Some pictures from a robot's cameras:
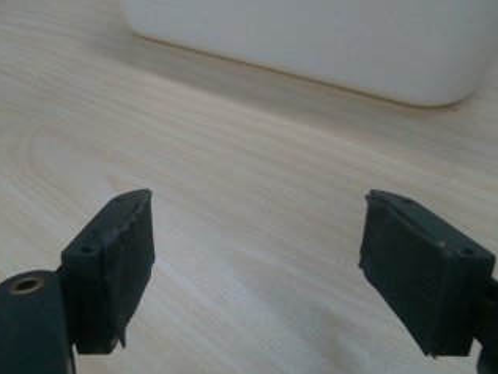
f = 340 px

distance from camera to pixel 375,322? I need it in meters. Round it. 0.14m.
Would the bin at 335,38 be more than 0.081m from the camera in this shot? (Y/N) Y.
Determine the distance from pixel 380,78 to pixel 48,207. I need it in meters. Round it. 0.20m.
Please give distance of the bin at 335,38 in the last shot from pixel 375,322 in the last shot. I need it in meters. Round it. 0.15m.
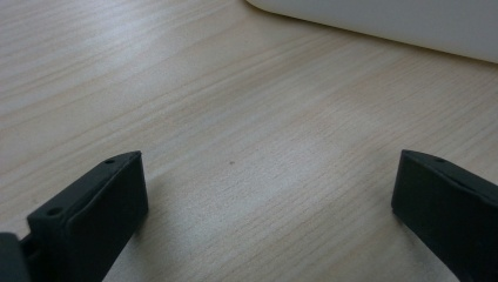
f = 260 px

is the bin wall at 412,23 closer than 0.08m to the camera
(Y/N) N.
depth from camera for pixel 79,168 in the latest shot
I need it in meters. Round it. 0.10m.
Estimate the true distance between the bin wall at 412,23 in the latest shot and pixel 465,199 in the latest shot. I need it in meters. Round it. 0.11m.
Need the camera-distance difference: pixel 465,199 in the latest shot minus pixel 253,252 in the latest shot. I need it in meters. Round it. -0.03m.
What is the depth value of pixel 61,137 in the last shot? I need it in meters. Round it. 0.11m.
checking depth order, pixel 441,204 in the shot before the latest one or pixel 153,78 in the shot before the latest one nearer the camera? Pixel 441,204 in the shot before the latest one.
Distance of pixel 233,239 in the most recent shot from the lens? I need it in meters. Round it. 0.09m.
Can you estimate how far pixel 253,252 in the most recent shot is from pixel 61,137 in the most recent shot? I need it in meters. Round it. 0.09m.
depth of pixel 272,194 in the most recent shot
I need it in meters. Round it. 0.10m.
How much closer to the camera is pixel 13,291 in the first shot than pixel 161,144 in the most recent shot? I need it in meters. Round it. 0.05m.
